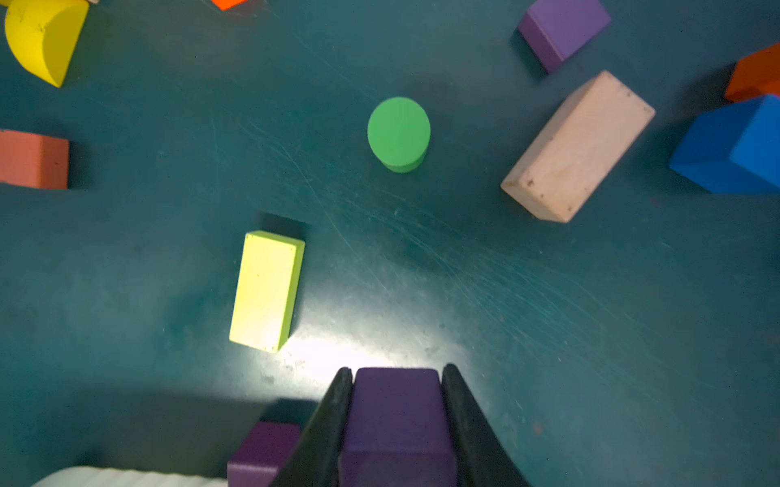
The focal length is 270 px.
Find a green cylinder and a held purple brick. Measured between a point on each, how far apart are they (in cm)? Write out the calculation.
Green cylinder: pixel (399, 132), depth ~ 12.7 cm
Held purple brick: pixel (396, 417), depth ~ 7.2 cm
Difference across the image ~ 8.9 cm
Depth difference = 12.7 - 7.2 = 5.5 cm
Distance = sqrt(difference across the image**2 + depth difference**2) = sqrt(8.9**2 + 5.5**2) = 10.5 cm
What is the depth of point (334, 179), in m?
0.16
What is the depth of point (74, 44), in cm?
16.6
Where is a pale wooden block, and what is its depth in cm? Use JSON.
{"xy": [578, 147], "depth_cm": 12.3}
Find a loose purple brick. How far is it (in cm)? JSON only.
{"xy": [561, 30], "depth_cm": 13.4}
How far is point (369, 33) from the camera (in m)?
0.15
